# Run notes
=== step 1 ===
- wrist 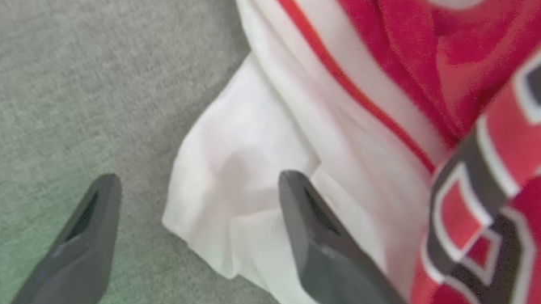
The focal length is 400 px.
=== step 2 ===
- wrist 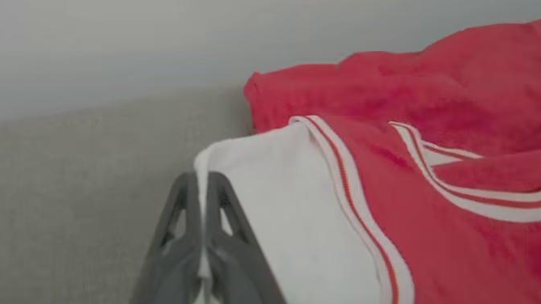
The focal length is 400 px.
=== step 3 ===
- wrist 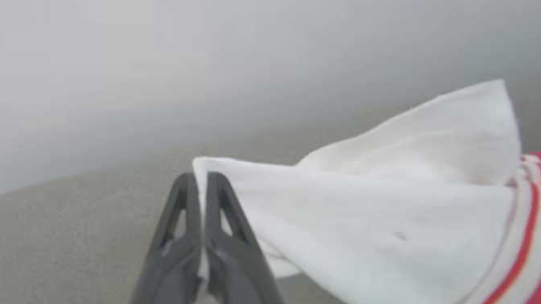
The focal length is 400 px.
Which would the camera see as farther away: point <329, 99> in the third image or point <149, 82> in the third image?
point <329, 99> in the third image

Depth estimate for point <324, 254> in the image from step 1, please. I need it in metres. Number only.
0.077

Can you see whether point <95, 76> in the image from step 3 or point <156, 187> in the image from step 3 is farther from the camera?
point <95, 76> in the image from step 3

